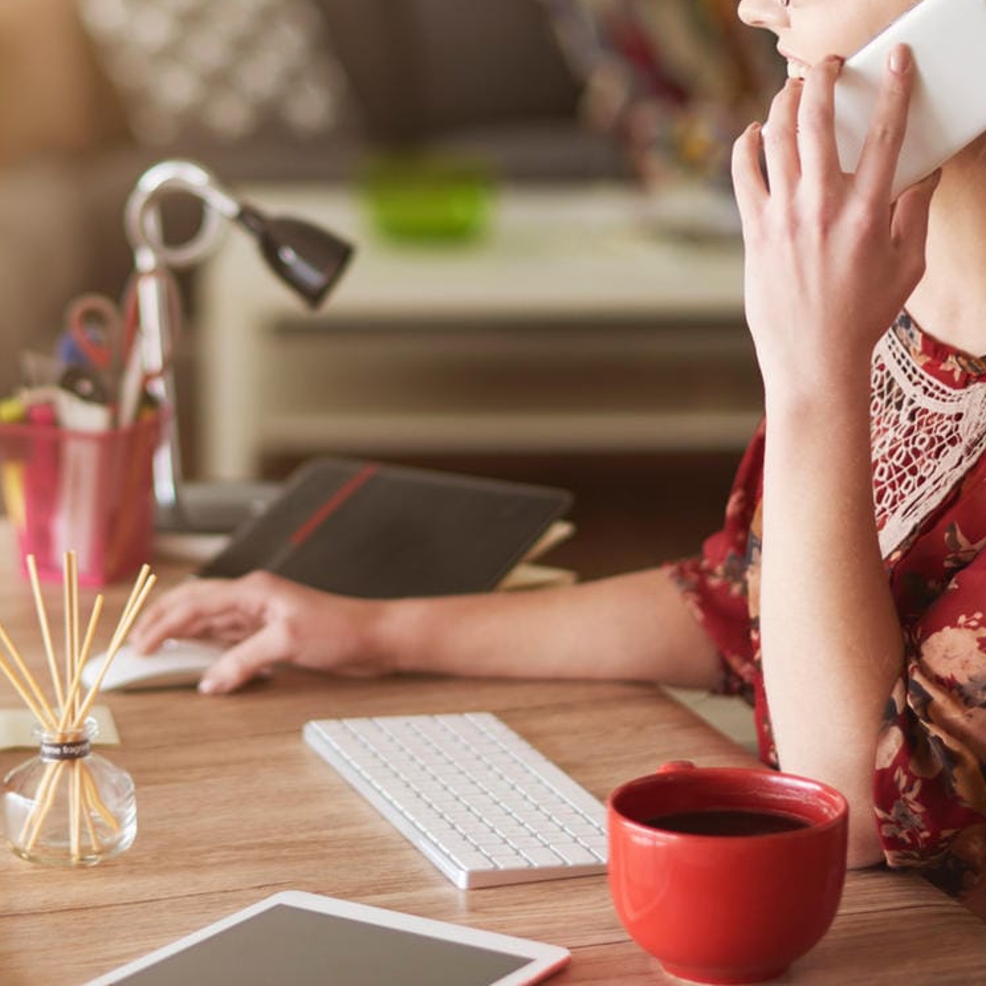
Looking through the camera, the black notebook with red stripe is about 2.5 metres away.
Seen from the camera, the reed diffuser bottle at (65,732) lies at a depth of 2.0 metres.
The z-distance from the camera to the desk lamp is 2.6 metres.
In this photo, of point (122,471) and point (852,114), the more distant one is point (122,471).
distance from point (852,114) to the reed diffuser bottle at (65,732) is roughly 0.6 metres
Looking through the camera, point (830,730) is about 2.0 metres away.
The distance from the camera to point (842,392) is 2.0 metres.
